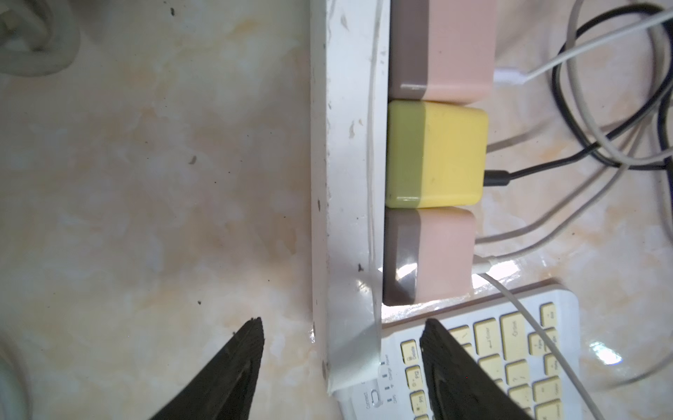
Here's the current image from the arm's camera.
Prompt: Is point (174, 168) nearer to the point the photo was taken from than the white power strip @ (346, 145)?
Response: No

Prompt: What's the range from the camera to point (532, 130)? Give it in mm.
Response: About 136mm

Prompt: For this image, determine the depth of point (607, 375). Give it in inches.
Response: About 6.4in

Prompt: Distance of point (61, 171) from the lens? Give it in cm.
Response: About 11.7cm

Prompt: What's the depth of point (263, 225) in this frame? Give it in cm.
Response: About 12.9cm

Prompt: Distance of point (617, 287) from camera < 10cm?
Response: No

